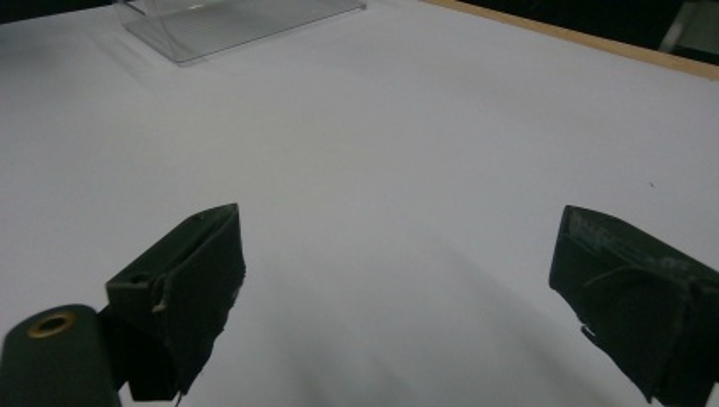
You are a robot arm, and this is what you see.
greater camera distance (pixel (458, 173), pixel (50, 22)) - Pixel (50, 22)
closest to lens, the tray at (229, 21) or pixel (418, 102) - Pixel (418, 102)
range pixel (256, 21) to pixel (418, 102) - 0.257 m
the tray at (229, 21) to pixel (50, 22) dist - 0.222 m
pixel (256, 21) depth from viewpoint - 0.433 m
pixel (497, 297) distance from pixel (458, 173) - 0.087 m
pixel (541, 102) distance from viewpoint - 0.288 m
